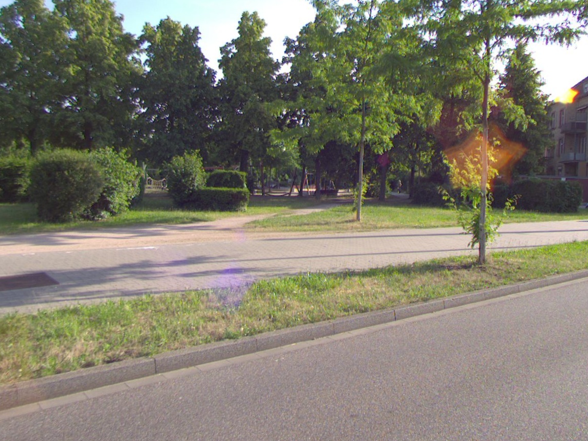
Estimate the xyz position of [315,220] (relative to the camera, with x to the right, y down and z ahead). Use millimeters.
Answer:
(711, 0, 16998)

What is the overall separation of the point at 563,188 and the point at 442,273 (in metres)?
24.0

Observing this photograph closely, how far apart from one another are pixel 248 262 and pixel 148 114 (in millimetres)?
23552

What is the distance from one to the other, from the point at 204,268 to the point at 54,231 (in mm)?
6067

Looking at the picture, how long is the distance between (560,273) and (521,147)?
29.1 metres

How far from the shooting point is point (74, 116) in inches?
1105

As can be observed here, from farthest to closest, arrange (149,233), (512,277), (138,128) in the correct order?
(138,128) → (149,233) → (512,277)

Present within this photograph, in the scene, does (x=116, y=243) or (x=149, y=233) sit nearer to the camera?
(x=116, y=243)

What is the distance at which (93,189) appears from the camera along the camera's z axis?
1498 cm

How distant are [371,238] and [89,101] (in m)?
22.0

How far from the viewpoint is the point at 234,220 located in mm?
17393

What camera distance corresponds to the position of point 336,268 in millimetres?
8276

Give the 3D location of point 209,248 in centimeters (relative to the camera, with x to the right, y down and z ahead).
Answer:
(-165, 53, 1005)

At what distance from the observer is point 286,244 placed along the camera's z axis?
35.9 feet

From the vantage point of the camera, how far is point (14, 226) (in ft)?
44.0

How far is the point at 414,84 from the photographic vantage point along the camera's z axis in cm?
788

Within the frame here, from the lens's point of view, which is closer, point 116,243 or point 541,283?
point 541,283

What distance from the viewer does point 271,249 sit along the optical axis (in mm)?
10198

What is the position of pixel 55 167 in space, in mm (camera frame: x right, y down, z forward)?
(-6833, -1480, 14723)

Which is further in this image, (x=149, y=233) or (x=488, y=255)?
(x=149, y=233)

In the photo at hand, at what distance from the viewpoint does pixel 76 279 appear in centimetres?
709

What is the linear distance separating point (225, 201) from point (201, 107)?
1081 cm

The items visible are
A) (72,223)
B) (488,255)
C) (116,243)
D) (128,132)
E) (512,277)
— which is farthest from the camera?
(128,132)
